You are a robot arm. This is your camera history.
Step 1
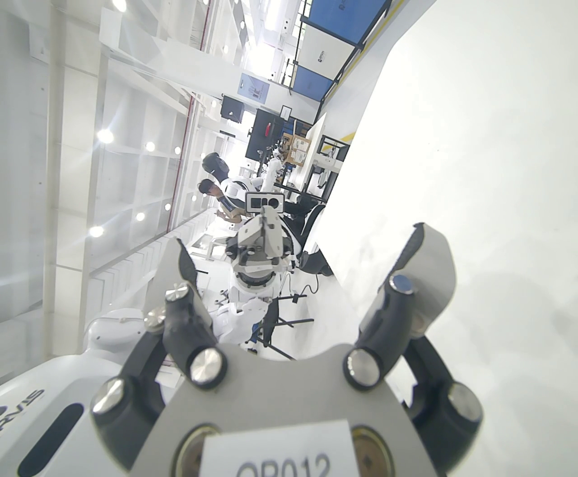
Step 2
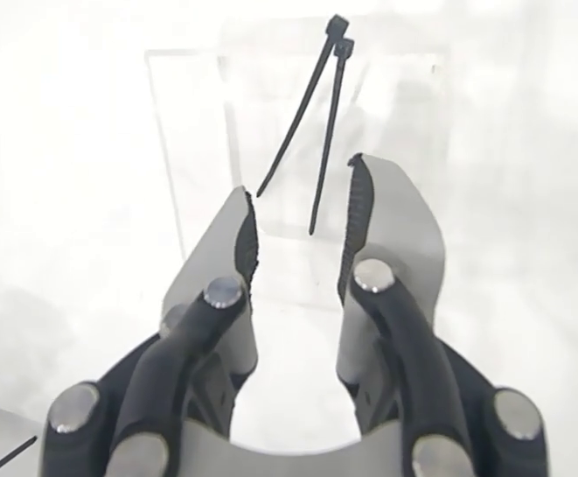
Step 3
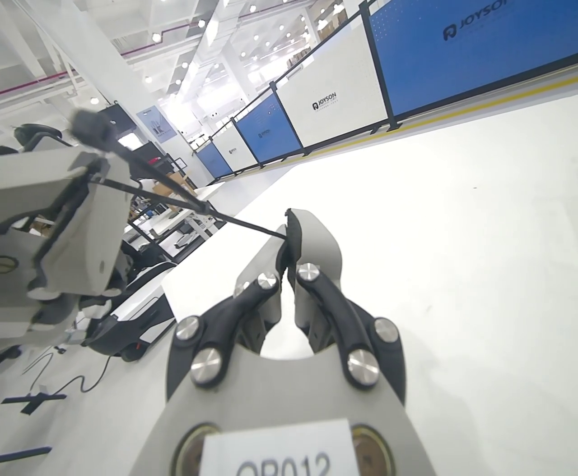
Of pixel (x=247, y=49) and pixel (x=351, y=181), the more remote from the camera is pixel (x=247, y=49).
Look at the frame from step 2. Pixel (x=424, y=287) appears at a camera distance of eight centimetres.
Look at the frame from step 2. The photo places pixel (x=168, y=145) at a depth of eighteen centimetres.
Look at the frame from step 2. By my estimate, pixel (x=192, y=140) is eighteen centimetres from the camera.
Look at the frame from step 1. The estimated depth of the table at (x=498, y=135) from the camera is twenty-one centimetres.
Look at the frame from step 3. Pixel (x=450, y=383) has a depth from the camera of thirteen centimetres.
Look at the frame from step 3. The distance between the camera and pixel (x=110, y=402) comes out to one hundred thirty-one centimetres.
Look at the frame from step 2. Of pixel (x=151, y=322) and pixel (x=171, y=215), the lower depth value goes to pixel (x=171, y=215).
